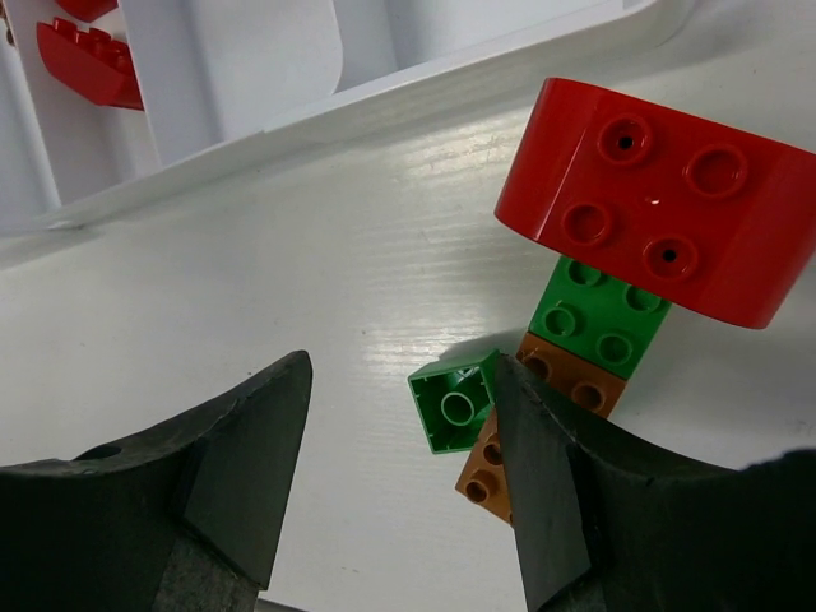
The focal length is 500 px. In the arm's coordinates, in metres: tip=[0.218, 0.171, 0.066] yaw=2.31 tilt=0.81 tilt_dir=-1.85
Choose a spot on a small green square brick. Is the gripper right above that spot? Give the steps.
Small green square brick: at (451, 389)
Spot straight below the gripper: (476, 324)
Gap right in the picture ≈ -0.003 m
Gap up in the picture ≈ -0.022 m
Picture right, in the arm's axes = (cos(yaw), sin(yaw)) = (cos(2.31), sin(2.31)) = (-0.674, 0.739)
Picture up, in the arm's axes = (-sin(yaw), cos(yaw)) = (-0.739, -0.674)
Move = gap right * picture right + gap up * picture up = -0.003 * (-0.674, 0.739) + (-0.022) * (-0.739, -0.674) = (0.018, 0.013) m
New position = tip + move = (0.218, 0.171) + (0.018, 0.013) = (0.236, 0.184) m
Distance to move = sqrt(0.018^2 + 0.013^2) = 0.022 m
Lined up (within 0.02 m)? 0.022 >= 0.02, so no
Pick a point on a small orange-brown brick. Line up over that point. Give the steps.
Small orange-brown brick: at (596, 389)
Spot straight below the gripper: (476, 324)
Gap right in the picture ≈ 0.054 m
Gap up in the picture ≈ -0.002 m
Picture right, in the arm's axes = (cos(yaw), sin(yaw)) = (cos(2.31), sin(2.31)) = (-0.674, 0.739)
Picture up, in the arm's axes = (-sin(yaw), cos(yaw)) = (-0.739, -0.674)
Move = gap right * picture right + gap up * picture up = 0.054 * (-0.674, 0.739) + (-0.002) * (-0.739, -0.674) = (-0.035, 0.041) m
New position = tip + move = (0.218, 0.171) + (-0.035, 0.041) = (0.183, 0.212) m
Distance to move = sqrt((-0.035)^2 + 0.041^2) = 0.054 m
Lined up to begin with (within 0.02 m)? 0.054 >= 0.02, so no
